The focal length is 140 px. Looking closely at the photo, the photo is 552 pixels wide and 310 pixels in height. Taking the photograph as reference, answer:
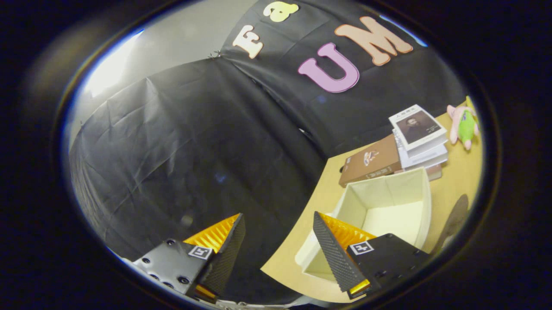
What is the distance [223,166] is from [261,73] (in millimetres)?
821

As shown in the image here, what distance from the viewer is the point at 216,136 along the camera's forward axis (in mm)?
624

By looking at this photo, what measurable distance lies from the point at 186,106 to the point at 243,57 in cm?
68.0

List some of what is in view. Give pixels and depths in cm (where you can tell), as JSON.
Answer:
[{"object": "open cream storage box", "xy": [388, 206], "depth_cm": 28.8}, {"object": "plush toy", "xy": [463, 125]}, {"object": "light wooden bench", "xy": [453, 189]}]

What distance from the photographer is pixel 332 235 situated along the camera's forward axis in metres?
0.090

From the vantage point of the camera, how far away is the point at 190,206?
46.2 centimetres

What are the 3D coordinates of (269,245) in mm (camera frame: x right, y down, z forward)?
(-46, 466, 559)

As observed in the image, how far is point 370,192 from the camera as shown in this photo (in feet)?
0.982

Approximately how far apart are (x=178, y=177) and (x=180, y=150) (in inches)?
5.42

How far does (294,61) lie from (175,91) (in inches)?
29.78

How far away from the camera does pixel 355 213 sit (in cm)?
29.8

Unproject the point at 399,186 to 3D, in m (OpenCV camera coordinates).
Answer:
(0.275, 0.069, 0.232)

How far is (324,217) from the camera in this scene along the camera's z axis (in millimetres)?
126

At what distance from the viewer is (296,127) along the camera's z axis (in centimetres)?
93.0

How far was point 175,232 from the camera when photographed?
379 mm

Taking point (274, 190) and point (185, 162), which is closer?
point (185, 162)

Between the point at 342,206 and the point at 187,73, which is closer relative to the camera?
the point at 342,206

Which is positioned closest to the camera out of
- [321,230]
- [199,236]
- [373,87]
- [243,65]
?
[199,236]
